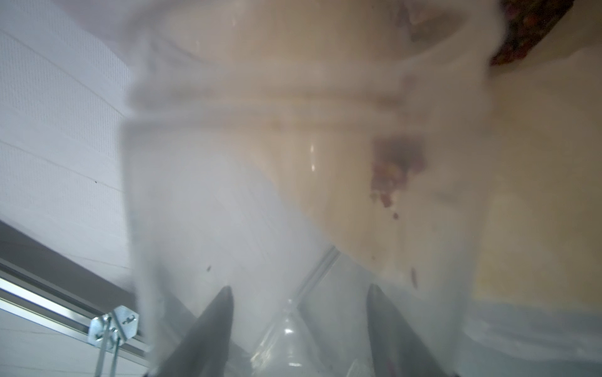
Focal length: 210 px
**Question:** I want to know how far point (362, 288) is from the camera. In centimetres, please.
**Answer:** It's roughly 22.4 centimetres from the lens.

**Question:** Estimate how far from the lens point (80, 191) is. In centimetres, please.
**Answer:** Depth: 31.5 centimetres.

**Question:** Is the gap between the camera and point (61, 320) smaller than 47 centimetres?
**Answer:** yes

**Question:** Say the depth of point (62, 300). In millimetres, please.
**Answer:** 289 millimetres.

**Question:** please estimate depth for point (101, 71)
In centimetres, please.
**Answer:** It's roughly 30.7 centimetres from the lens.

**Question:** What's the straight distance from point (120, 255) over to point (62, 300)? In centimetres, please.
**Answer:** Somewhere around 8.0 centimetres.

